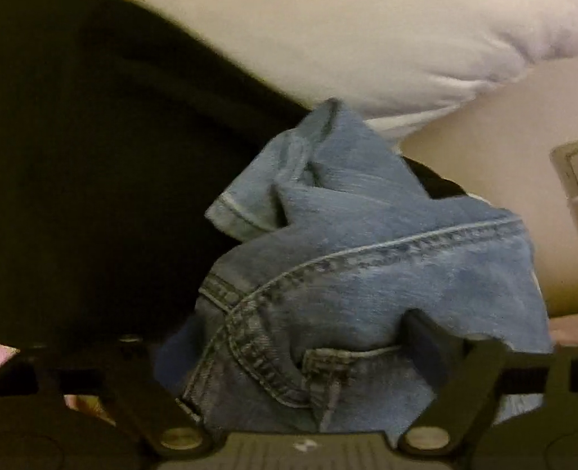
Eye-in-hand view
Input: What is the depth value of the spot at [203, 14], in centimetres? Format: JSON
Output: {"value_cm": 20.1}
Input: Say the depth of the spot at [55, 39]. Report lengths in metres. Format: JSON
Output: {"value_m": 0.163}
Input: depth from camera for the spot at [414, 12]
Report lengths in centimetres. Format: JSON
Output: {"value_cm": 19.5}
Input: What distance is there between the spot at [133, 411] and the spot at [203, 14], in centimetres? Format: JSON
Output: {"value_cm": 19.8}
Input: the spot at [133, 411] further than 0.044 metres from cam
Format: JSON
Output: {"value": true}
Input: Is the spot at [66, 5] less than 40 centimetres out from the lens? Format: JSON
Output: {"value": true}
